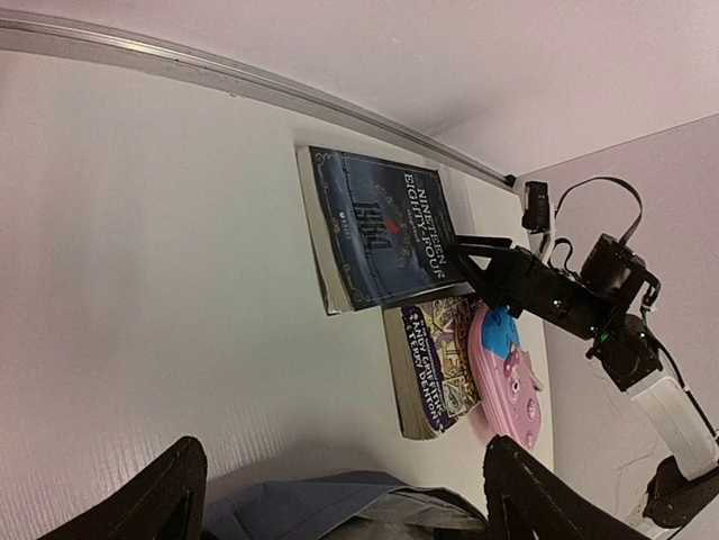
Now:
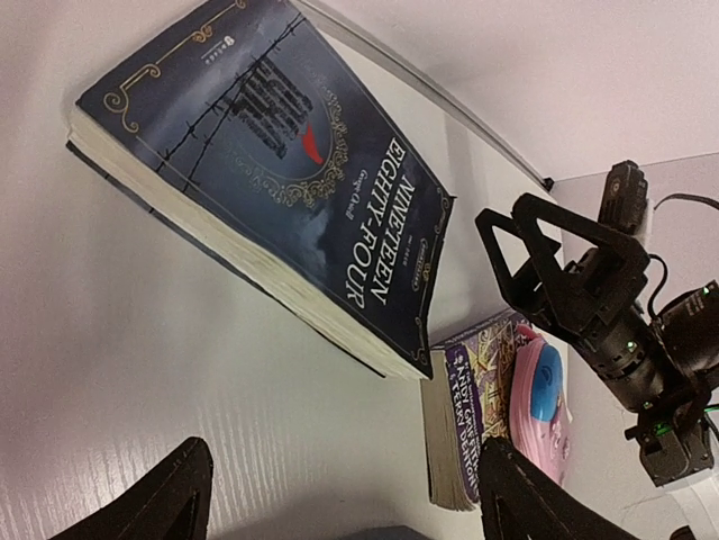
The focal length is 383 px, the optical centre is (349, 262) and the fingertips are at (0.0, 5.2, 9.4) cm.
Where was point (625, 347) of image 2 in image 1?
[553, 304]
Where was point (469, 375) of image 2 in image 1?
[424, 330]
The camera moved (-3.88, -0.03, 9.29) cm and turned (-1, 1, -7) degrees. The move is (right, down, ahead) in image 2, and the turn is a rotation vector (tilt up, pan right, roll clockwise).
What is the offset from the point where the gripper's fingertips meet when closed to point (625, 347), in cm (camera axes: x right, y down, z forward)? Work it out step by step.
Same point in image 1: (553, 304)
Lens distortion: too large to triangulate
Depth ≈ 21.5 cm
Right of the camera ≈ 19.2 cm
Down from the camera ≈ 5.9 cm
From the fingertips = (right, down, depth) - fingertips = (19.2, 5.9, 21.5) - (0.0, 5.2, 9.4) = (19.2, 0.7, 12.1) cm
Is that point where the fingertips would close? no
